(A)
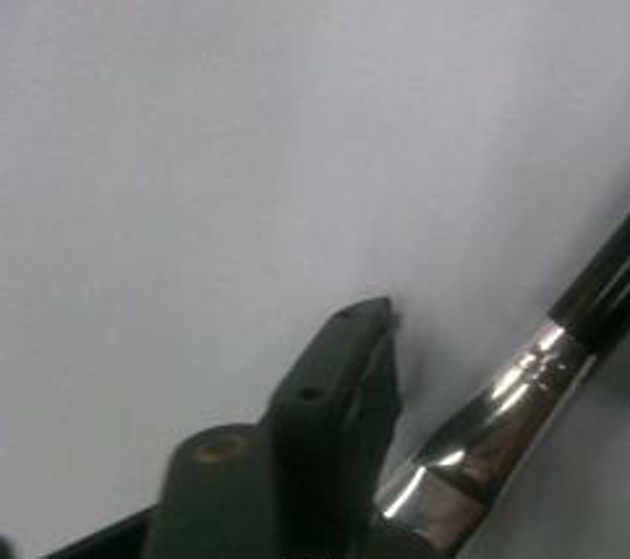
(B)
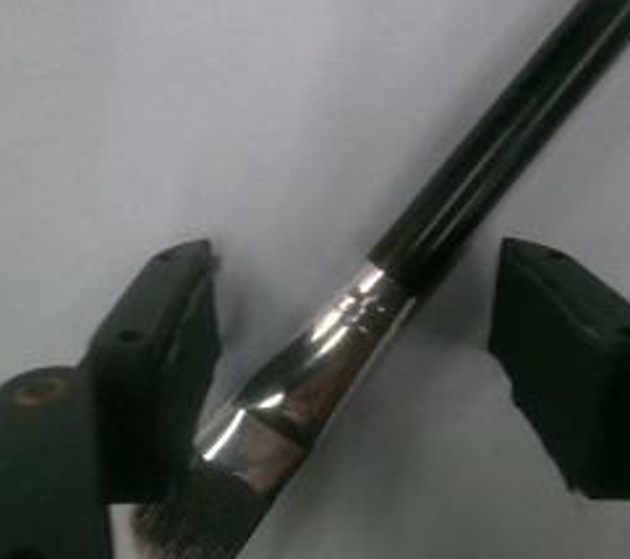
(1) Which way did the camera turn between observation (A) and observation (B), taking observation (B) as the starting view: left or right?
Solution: left
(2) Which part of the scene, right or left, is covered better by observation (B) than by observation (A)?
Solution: right
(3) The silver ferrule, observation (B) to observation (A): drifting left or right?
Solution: right
